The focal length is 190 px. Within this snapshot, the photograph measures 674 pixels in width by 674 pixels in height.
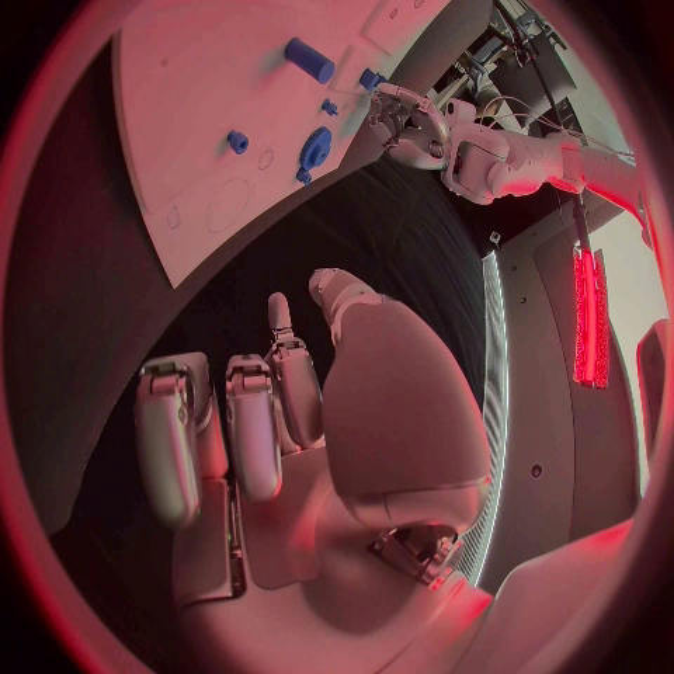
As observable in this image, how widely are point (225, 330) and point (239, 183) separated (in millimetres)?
202

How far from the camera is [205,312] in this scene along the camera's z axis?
0.277m

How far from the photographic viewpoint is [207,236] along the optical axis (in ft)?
0.620

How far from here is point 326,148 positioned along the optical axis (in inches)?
9.43

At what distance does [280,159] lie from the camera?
0.655 feet

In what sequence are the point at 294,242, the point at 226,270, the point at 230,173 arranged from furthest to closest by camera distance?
the point at 294,242 → the point at 226,270 → the point at 230,173

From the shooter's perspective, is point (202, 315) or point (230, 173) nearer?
point (230, 173)

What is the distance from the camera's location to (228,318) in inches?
12.01

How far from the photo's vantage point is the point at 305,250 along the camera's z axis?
0.424m

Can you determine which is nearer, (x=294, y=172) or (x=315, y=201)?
(x=294, y=172)

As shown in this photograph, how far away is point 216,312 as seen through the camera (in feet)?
0.953

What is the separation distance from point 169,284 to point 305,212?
33.6cm

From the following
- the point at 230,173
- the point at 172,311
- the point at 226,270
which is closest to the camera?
the point at 230,173

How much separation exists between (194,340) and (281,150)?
0.262m

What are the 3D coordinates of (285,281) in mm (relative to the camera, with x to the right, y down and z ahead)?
(-98, -94, 389)

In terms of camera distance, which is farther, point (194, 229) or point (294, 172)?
point (294, 172)

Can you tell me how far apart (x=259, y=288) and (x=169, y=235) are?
0.219m

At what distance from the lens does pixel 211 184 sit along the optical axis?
0.137 m

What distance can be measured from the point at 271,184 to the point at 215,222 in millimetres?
96

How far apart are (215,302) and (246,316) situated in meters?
0.062

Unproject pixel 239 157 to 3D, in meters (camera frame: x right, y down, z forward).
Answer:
(-0.091, -0.142, 0.142)

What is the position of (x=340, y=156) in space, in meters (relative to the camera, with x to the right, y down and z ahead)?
(0.020, -0.321, 0.349)

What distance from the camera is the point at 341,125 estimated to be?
242 mm
